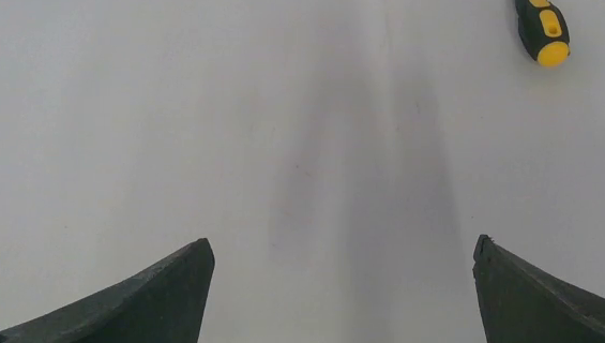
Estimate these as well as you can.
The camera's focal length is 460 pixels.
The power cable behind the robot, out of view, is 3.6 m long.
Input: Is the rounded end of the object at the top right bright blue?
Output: No, its rounded end is yellow.
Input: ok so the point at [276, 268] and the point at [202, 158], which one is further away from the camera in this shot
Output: The point at [202, 158] is further.
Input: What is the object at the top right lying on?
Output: It is lying on a pale grey surface.
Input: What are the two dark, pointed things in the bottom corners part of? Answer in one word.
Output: Gripper
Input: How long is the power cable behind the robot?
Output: The power cable is 3.6 m long.
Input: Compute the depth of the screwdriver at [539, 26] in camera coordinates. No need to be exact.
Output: About 10 inches from the camera.
